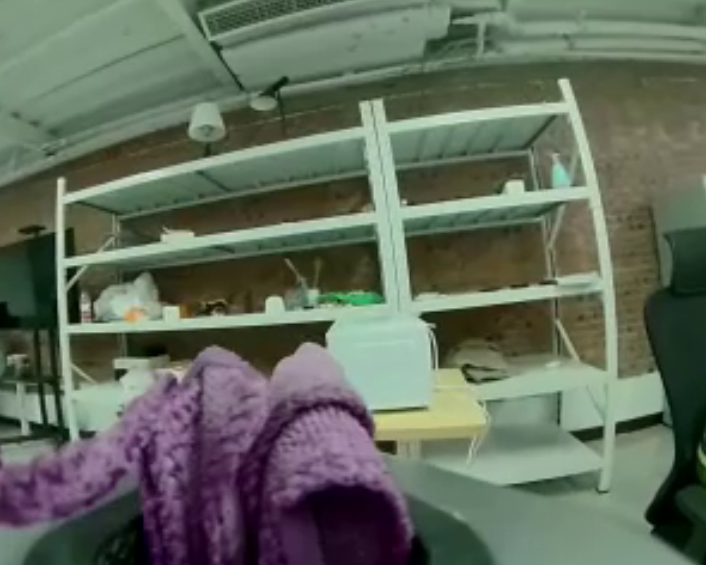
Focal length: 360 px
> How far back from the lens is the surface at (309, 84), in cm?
Around 220.2 cm.
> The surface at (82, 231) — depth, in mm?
Around 2440 mm.
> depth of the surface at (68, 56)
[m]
Around 1.711 m.
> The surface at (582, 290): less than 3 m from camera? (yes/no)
Yes.
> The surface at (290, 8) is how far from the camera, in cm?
Around 162.3 cm.
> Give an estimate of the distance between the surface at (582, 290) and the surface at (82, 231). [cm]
Around 341.3 cm.
